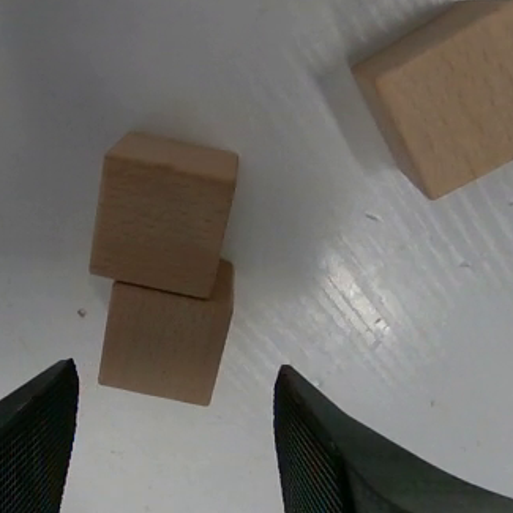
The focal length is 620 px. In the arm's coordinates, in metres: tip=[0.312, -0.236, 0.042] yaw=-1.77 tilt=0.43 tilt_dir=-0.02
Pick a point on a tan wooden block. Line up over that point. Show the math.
Tan wooden block: pixel (164, 202)
Where the gripper would land: (175, 364)
Offset right in the picture: about -0.002 m
Offset up in the picture: about 0.041 m
Picture right, in the arm's axes = (cos(yaw), sin(yaw)) = (cos(-1.77), sin(-1.77)) = (-0.198, -0.980)
Picture up, in the arm's axes = (-sin(yaw), cos(yaw)) = (0.980, -0.198)
Move = offset right * picture right + offset up * picture up = -0.002 * (-0.198, -0.980) + 0.041 * (0.980, -0.198) = (0.041, -0.006) m
Goal = tip + move = (0.312, -0.236) + (0.041, -0.006) = (0.353, -0.242) m
Distance to move = sqrt(0.041^2 + (-0.006)^2) = 0.041 m
Lined up already (within 0.02 m)? 0.041 >= 0.02, so no
